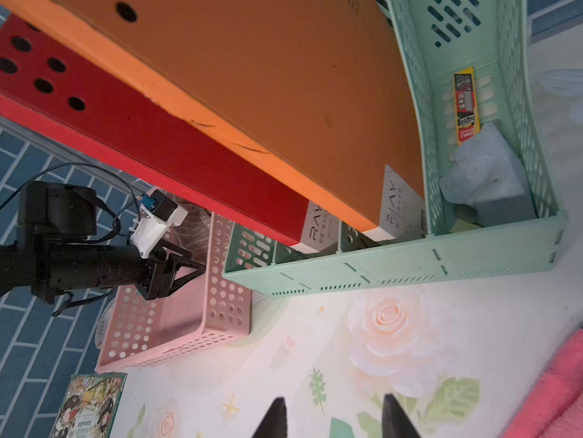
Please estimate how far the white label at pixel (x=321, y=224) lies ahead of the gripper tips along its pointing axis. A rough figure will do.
0.21 metres.

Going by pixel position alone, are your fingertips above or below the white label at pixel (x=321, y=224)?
Below.

